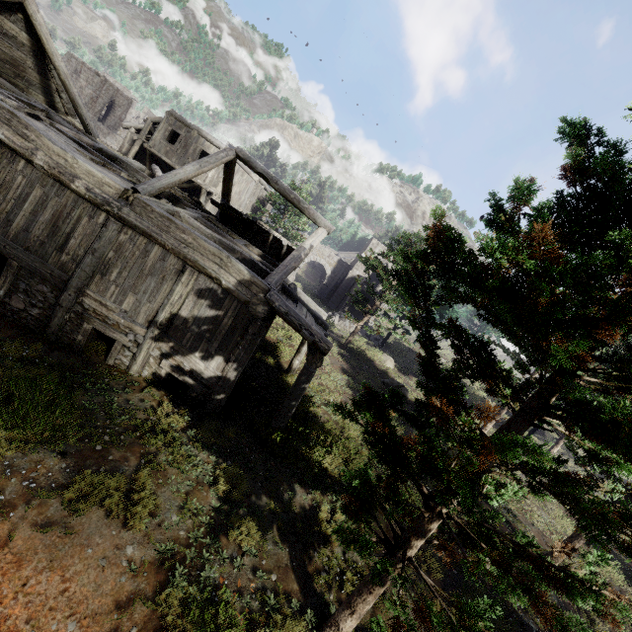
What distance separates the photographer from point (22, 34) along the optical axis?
12.5 metres

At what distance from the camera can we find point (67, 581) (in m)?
4.48

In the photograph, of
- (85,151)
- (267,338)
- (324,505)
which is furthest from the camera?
(267,338)

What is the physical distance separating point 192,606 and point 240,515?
1888mm

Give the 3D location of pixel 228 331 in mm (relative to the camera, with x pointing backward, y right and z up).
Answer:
(-9086, -2513, -440)

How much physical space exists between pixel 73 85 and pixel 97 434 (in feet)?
49.1

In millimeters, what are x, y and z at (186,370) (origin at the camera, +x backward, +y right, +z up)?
(-9242, -3798, -1603)

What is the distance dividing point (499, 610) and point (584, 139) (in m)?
7.06

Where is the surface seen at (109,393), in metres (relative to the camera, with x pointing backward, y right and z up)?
(-8.09, -5.30, -1.99)

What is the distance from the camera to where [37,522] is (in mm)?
4770

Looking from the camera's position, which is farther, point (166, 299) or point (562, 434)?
point (562, 434)

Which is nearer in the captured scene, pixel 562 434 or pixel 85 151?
pixel 85 151

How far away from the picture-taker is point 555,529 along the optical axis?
14070mm

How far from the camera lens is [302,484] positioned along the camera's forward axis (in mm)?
8547

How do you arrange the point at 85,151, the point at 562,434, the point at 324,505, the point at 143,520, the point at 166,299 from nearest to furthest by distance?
the point at 143,520 → the point at 324,505 → the point at 166,299 → the point at 85,151 → the point at 562,434

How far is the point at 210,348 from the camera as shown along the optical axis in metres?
9.02

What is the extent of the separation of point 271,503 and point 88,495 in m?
3.78

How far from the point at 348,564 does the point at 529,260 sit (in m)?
7.62

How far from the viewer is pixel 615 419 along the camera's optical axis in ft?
11.4

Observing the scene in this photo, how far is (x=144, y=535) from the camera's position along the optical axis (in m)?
5.45

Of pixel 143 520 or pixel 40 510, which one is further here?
pixel 143 520

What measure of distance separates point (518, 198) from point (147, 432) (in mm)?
8399

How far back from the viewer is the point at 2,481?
16.2 feet
